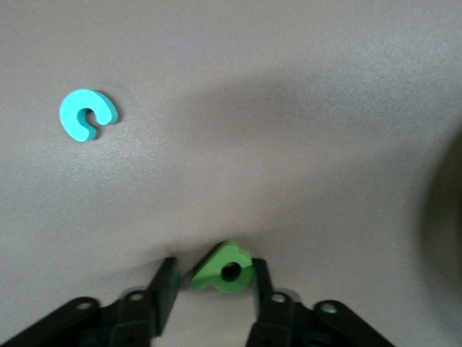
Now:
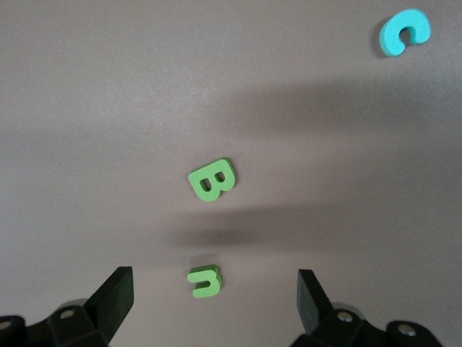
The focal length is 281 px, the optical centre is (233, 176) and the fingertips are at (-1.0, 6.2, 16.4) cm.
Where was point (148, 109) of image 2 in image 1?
out of view
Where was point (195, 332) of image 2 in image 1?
out of view
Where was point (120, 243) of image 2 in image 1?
out of view
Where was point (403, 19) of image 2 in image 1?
[78, 100]
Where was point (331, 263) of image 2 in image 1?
out of view
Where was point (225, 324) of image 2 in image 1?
out of view
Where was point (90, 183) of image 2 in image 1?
out of view
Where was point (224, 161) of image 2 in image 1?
out of view
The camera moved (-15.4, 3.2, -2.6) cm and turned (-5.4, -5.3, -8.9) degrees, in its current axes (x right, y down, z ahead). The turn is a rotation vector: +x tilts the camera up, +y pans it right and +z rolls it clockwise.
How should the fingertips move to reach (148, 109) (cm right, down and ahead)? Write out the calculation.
Same point in image 1: out of view, so can't triangulate
Depth by eye ≈ 19.7 cm
Right of the camera = (x − centre x) × depth / focal length = (148 − 233) × 19.7 / 281 = -6.0 cm
Down from the camera = (y − centre y) × depth / focal length = (109 − 176) × 19.7 / 281 = -4.7 cm
From the fingertips = (right, down, depth) − fingertips = (-6.0, -4.7, 19.7) − (-1.0, 6.2, 16.4) = (-5.0, -10.9, 3.3) cm
Is that point where the fingertips would close? no
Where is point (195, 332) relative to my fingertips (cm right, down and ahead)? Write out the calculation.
Same point in image 1: out of view, so can't triangulate
Depth by eye ≈ 24.2 cm
Right of the camera = (x − centre x) × depth / focal length = (195 − 233) × 24.2 / 281 = -3.3 cm
Down from the camera = (y − centre y) × depth / focal length = (332 − 176) × 24.2 / 281 = 13.4 cm
From the fingertips = (right, down, depth) − fingertips = (-3.3, 13.4, 24.2) − (-1.0, 6.2, 16.4) = (-2.3, 7.2, 7.8) cm
Is that point where the fingertips would close? no
